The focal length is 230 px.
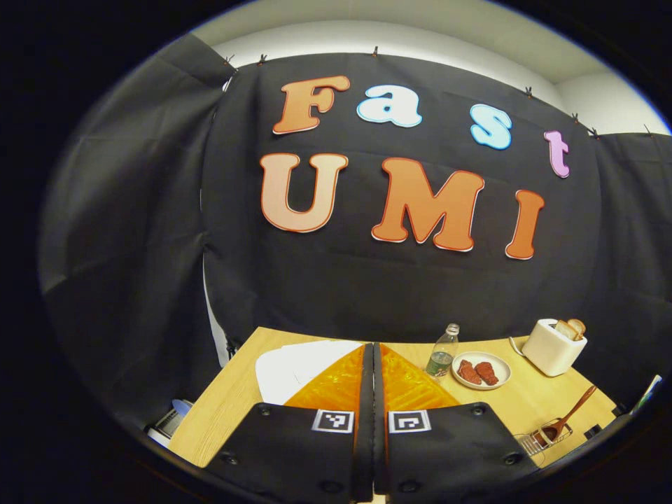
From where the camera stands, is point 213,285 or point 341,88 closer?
point 341,88

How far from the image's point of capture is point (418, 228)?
683 mm

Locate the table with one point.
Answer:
(230, 406)

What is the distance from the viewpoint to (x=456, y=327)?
422 millimetres

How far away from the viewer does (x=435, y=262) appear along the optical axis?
0.699m

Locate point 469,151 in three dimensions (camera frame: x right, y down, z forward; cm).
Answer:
(44.8, -40.7, 60.6)

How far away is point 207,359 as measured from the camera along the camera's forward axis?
0.842 metres

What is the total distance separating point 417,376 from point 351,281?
2.198 feet

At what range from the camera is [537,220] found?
1.968 feet

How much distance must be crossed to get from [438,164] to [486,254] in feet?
1.305

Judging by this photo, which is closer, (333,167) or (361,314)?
(333,167)

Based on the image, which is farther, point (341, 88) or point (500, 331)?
point (500, 331)

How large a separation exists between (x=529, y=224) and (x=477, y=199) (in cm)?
26.5

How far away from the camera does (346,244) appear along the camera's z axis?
0.738 m

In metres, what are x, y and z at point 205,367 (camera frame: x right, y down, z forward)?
(-0.662, 0.612, 0.812)

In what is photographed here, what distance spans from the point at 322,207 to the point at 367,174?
0.192m

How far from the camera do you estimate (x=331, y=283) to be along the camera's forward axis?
2.550 feet

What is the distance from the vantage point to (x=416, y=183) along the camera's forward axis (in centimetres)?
65.4
